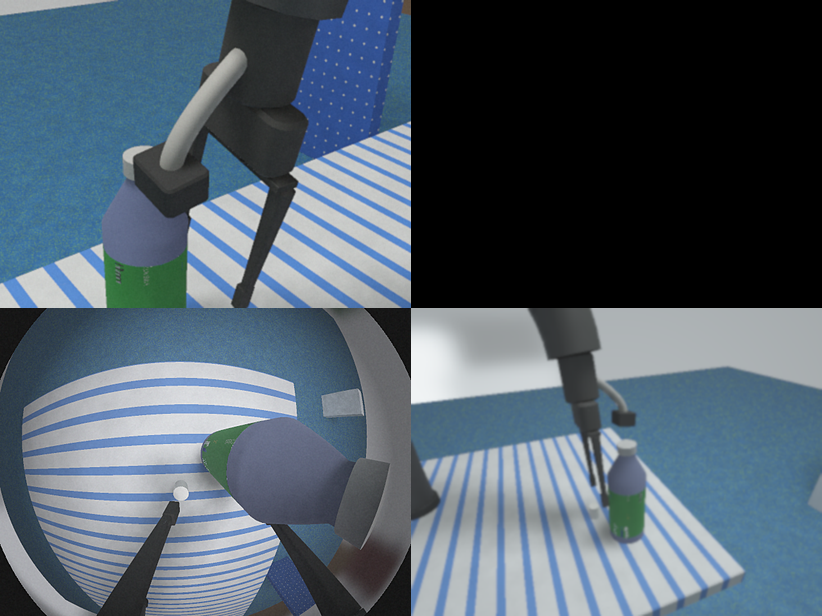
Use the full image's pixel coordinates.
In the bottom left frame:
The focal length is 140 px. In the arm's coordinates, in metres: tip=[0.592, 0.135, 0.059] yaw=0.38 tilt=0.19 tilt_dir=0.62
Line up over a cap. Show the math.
Cap: pixel (180, 490)
Going straight down, the gripper lands at: (205, 482)
Offset right in the picture ≈ -0.035 m
Offset up in the picture ≈ 0.000 m
Picture right, in the arm's axes = (cos(yaw), sin(yaw)) = (cos(0.38), sin(0.38)) = (0.929, 0.371)
Picture up, in the arm's axes = (-sin(yaw), cos(yaw)) = (-0.371, 0.929)
Move = offset right × picture right + offset up × picture up = -0.035 × (0.929, 0.371) + 0.000 × (-0.371, 0.929) = (-0.033, -0.013) m
Goal = tip + move = (0.592, 0.135) + (-0.033, -0.013) = (0.559, 0.122) m
Length of the move = √((-0.033)² + (-0.013)²) = 0.035 m
Lined up already (within 0.02 m)? 0.035 ≥ 0.02, so no
